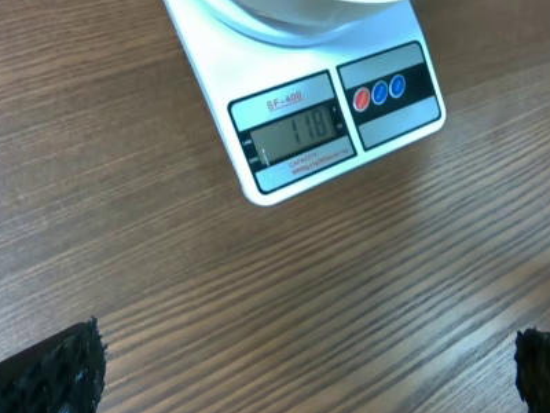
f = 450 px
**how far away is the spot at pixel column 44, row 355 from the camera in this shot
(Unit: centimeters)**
8.2 centimetres.

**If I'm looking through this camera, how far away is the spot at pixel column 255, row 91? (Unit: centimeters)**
25.0 centimetres.

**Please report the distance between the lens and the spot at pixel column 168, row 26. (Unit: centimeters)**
26.2 centimetres.

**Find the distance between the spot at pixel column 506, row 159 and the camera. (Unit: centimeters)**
32.7 centimetres.

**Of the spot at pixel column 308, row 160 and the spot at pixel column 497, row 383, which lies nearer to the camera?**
The spot at pixel column 308, row 160.

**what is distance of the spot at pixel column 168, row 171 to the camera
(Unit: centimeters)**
25.6 centimetres.

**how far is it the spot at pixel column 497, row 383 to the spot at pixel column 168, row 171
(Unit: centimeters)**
27.0 centimetres.

